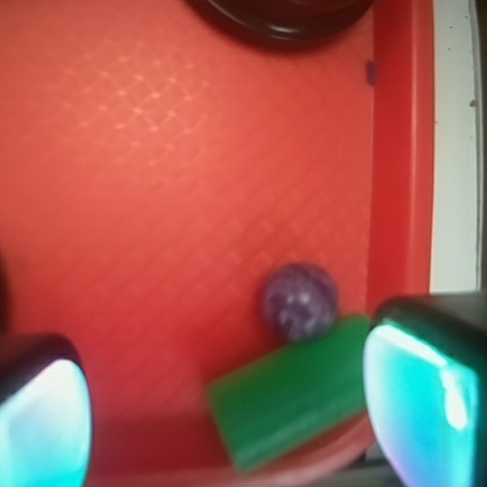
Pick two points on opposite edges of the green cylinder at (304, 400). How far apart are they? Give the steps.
True size ~ 2.8 cm
Endpoints: (280, 349), (321, 433)
Size in the image = sqrt((321 - 280)**2 + (433 - 349)**2) = 93 px
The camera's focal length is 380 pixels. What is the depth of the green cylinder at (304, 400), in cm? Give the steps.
Depth = focal length * true size / size in the image = 380 * 2.8 / 93 = 11.4 cm
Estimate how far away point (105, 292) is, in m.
0.131
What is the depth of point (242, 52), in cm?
14.4
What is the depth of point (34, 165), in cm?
12.5
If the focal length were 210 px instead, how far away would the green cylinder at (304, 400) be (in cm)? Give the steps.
Depth = focal length * true size / size in the image = 210 * 2.8 / 93 = 6.3 cm
